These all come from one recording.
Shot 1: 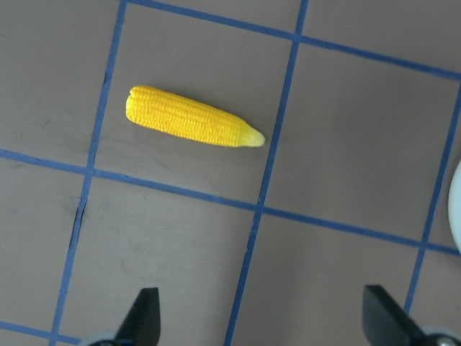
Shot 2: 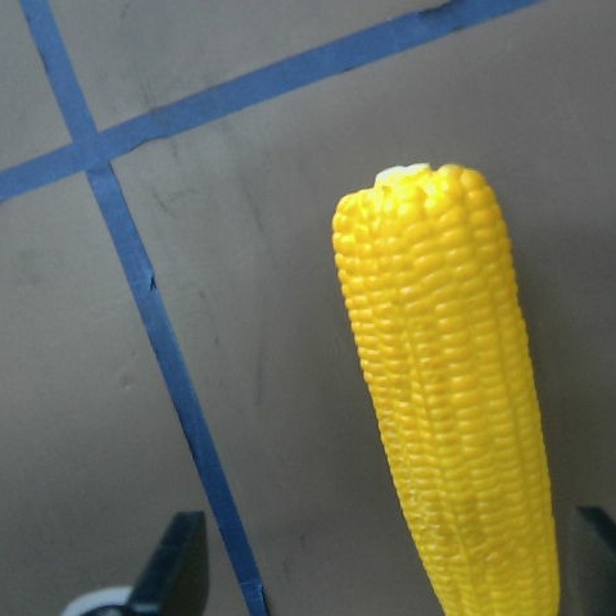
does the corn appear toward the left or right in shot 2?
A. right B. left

A

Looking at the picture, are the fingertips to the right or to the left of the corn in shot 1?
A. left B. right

B

